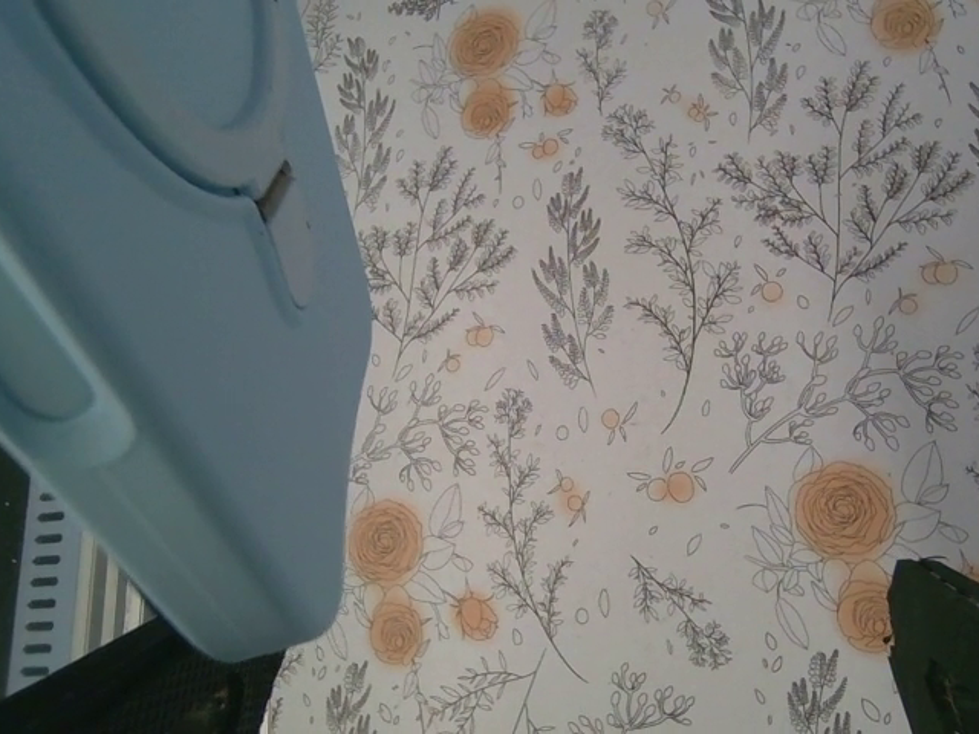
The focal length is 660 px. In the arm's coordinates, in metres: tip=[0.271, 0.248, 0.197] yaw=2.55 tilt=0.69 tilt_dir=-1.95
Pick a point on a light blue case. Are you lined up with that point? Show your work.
Light blue case: pixel (147, 306)
Going straight down, the gripper lands at: (675, 555)
Offset right in the image ≈ -0.025 m
Offset up in the image ≈ 0.028 m
Image right, in the arm's axes = (cos(yaw), sin(yaw)) = (cos(2.55), sin(2.55)) = (-0.830, 0.558)
Image up, in the arm's axes = (-sin(yaw), cos(yaw)) = (-0.558, -0.830)
Move = offset right × image right + offset up × image up = -0.025 × (-0.830, 0.558) + 0.028 × (-0.558, -0.830) = (0.005, -0.037) m
Goal = tip + move = (0.271, 0.248) + (0.005, -0.037) = (0.276, 0.211) m
Length of the move = √(0.005² + (-0.037)²) = 0.037 m
Lined up (within 0.02 m)? 0.037 ≥ 0.02, so no
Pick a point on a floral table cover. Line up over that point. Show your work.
Floral table cover: pixel (791, 243)
Going straight down, the gripper lands at: (675, 555)
Offset right in the image ≈ 0.055 m
Offset up in the image ≈ 0.132 m
Image right, in the arm's axes = (cos(yaw), sin(yaw)) = (cos(2.55), sin(2.55)) = (-0.830, 0.558)
Image up, in the arm's axes = (-sin(yaw), cos(yaw)) = (-0.558, -0.830)
Move = offset right × image right + offset up × image up = 0.055 × (-0.830, 0.558) + 0.132 × (-0.558, -0.830) = (-0.119, -0.079) m
Goal = tip + move = (0.271, 0.248) + (-0.119, -0.079) = (0.152, 0.169) m
Length of the move = √((-0.119)² + (-0.079)²) = 0.143 m
Lined up already (within 0.02 m)? 0.143 ≥ 0.02, so no
